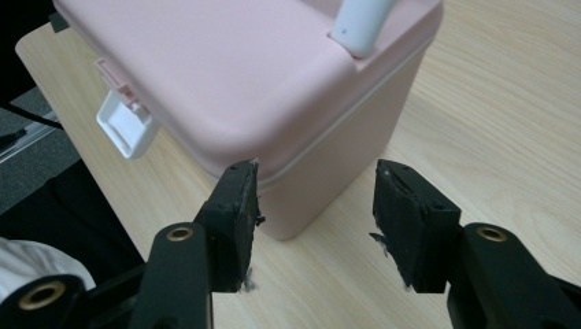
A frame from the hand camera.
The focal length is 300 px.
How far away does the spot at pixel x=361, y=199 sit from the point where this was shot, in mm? 254
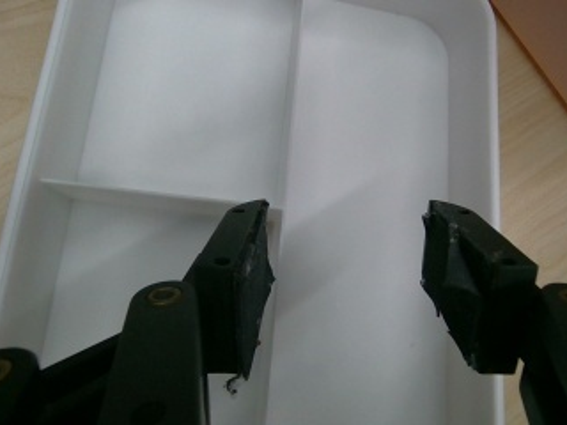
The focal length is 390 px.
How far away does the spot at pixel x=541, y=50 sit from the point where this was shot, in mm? 173
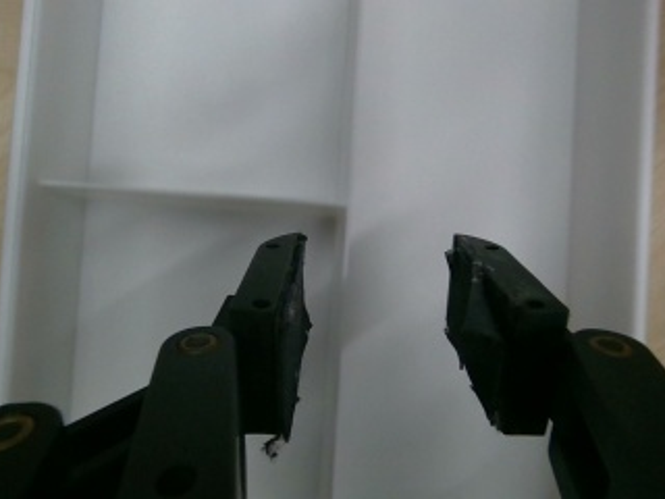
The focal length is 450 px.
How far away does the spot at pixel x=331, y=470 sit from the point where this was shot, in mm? 141
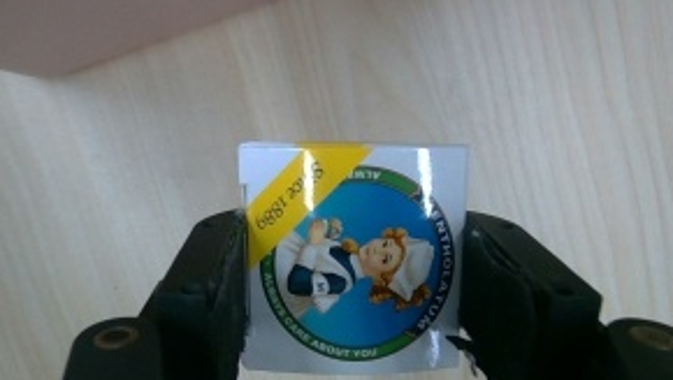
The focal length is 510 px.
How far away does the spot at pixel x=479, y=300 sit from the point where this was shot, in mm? 88
